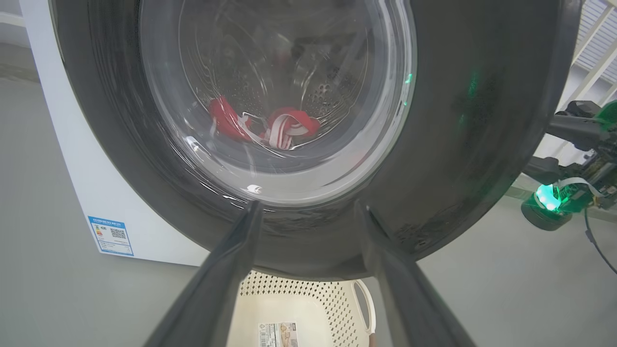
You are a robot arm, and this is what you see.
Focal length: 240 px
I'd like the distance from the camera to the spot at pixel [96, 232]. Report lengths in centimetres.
45.3
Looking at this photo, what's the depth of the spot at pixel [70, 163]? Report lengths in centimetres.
35.6
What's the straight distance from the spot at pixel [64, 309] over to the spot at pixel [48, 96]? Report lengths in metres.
0.394
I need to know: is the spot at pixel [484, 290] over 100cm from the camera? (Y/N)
N
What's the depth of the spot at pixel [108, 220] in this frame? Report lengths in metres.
0.433
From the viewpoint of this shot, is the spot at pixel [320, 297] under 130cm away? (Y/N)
Y
